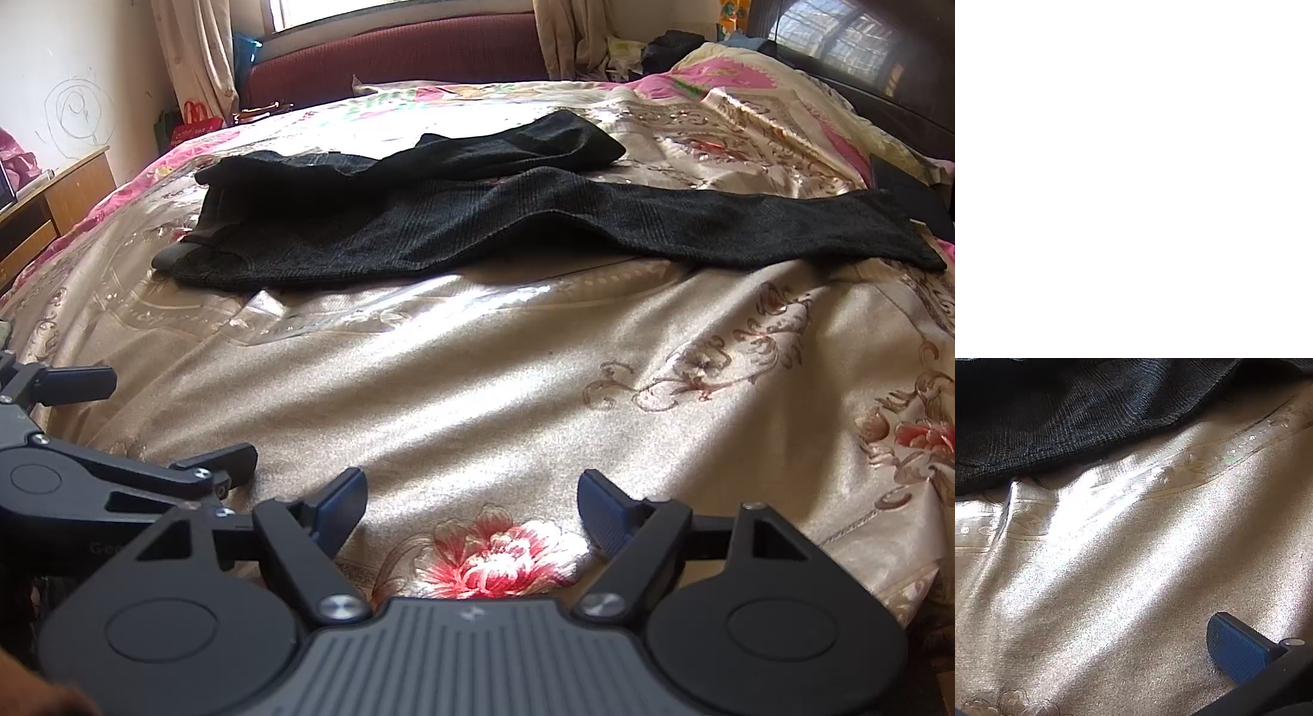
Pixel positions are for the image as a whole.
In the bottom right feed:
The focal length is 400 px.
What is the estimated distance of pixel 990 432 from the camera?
32.4 centimetres

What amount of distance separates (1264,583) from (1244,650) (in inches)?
2.85

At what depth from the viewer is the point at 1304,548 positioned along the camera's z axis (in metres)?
0.19

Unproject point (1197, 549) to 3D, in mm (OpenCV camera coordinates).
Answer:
(32, 6, 199)

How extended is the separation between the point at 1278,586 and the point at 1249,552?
0.03 meters

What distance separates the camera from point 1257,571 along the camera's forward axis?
18.4 centimetres

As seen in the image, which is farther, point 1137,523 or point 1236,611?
point 1137,523

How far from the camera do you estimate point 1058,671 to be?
160 millimetres

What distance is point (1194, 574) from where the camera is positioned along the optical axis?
0.616 feet

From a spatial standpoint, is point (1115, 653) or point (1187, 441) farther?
point (1187, 441)

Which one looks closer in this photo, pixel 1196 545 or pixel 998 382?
pixel 1196 545

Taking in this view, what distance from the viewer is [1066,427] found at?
1.019 feet

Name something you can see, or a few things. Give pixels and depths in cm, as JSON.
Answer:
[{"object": "floral satin bedspread", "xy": [1128, 552], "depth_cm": 20.3}]

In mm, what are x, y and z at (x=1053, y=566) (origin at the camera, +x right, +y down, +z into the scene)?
(-42, 15, 202)

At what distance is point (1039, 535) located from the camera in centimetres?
22.1

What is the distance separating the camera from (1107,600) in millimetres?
183

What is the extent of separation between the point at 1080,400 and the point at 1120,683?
271mm

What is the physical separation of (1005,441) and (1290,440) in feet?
0.72
